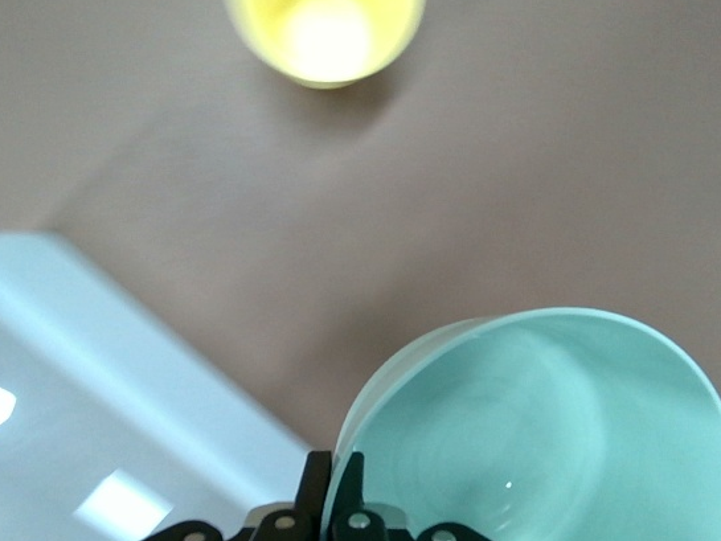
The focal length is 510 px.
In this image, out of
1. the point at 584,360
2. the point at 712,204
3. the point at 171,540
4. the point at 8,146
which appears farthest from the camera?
the point at 712,204

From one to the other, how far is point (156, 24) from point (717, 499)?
317 mm

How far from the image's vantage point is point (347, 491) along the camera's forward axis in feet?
0.43

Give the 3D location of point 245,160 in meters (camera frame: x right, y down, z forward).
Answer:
(-0.065, -0.062, 0.292)

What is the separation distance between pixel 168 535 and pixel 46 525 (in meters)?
0.28

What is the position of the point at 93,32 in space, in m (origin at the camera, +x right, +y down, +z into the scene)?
(-0.140, -0.125, 0.272)

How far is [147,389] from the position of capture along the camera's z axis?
23.0 centimetres

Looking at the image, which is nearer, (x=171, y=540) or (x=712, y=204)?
(x=171, y=540)

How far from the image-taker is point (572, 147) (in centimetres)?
30.9

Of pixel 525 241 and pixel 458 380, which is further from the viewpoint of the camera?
pixel 525 241

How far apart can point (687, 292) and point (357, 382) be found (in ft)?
0.74

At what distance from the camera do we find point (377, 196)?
30.3cm

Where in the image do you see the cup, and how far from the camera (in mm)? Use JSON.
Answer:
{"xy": [323, 16], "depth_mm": 277}

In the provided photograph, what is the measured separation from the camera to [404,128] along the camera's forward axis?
29.7cm

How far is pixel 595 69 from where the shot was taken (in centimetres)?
30.1

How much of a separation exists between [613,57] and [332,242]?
7.76 inches

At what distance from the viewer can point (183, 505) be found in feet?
1.06

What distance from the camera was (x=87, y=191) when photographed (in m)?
0.29
